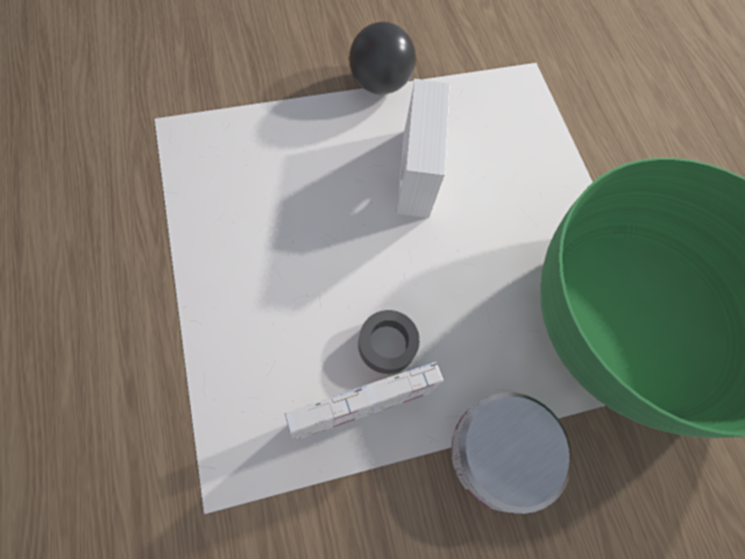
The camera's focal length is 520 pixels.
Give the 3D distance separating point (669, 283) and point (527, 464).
23.0 centimeters
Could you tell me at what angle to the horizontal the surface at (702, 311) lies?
0 deg
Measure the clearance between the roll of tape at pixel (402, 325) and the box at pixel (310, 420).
1.0 centimeters
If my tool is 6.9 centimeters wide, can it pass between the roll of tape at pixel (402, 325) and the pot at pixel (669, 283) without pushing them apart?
Yep
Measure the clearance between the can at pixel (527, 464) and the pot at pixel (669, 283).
3.1 centimeters
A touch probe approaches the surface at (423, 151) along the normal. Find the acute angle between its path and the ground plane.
90 deg
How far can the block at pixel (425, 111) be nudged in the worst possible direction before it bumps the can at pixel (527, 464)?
17.3 centimeters
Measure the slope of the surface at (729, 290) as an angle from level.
58 deg
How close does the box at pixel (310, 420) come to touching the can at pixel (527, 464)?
3.0 centimeters
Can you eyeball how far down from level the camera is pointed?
67 deg
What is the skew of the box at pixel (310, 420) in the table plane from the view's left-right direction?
19 deg
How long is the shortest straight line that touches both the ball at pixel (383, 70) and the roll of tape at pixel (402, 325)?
22.4 centimeters
